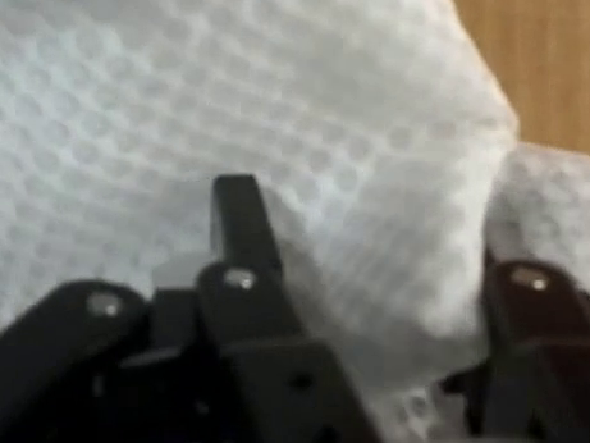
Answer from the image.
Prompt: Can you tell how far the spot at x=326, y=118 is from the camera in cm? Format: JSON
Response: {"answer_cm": 16}

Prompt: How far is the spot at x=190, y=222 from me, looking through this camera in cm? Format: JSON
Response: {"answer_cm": 16}

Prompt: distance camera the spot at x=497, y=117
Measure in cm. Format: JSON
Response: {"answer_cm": 16}

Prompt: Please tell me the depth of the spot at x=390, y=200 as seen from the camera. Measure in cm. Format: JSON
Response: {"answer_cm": 15}

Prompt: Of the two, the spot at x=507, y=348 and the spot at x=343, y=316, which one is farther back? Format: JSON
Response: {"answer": "spot at x=343, y=316"}

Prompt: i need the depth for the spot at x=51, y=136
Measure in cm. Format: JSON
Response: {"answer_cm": 16}

